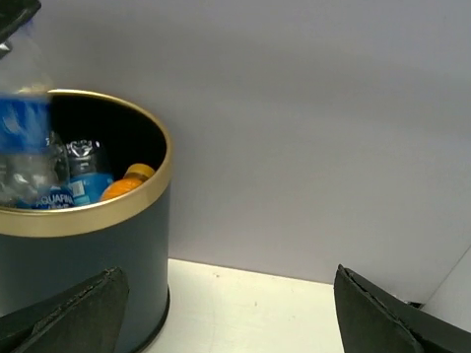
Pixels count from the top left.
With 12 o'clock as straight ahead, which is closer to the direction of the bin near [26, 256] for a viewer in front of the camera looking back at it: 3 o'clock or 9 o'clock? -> 3 o'clock
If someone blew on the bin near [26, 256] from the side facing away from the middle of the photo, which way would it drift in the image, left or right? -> right
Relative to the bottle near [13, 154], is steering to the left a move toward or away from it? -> toward
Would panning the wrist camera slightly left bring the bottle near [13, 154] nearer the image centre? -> yes
